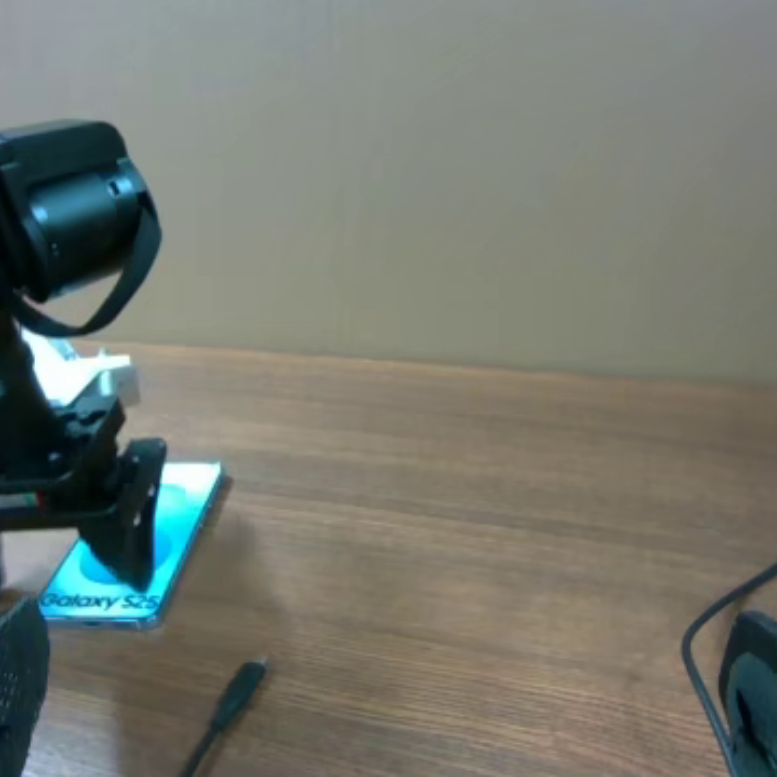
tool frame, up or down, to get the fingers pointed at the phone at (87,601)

Down.

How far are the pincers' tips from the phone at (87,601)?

31.6 centimetres.

